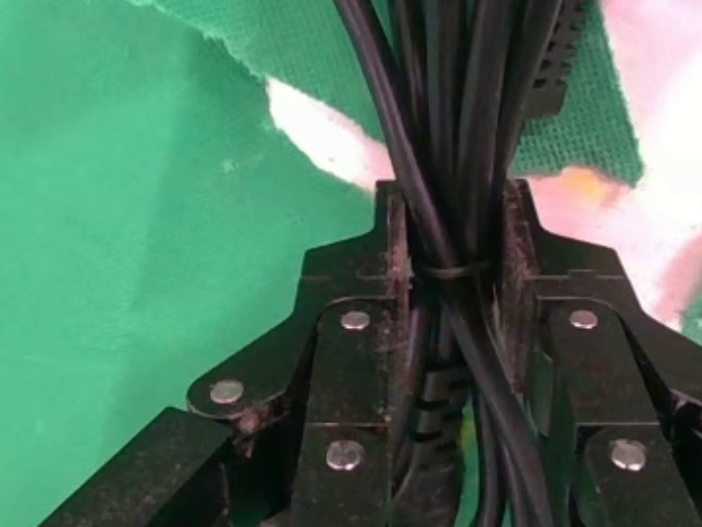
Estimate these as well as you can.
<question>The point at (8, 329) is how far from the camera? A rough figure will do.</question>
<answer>0.24 m</answer>
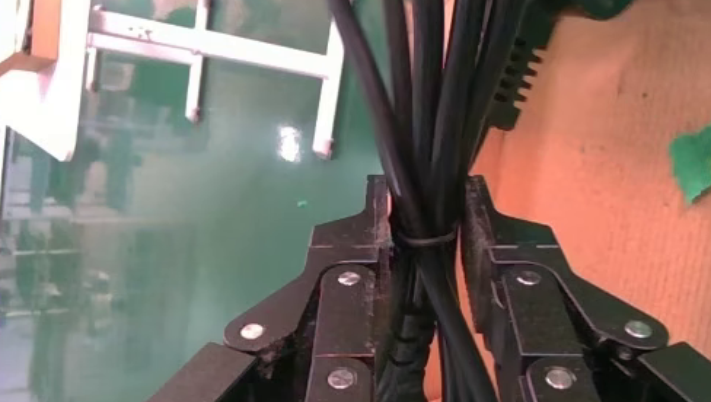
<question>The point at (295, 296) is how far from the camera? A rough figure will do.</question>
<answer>0.12 m</answer>
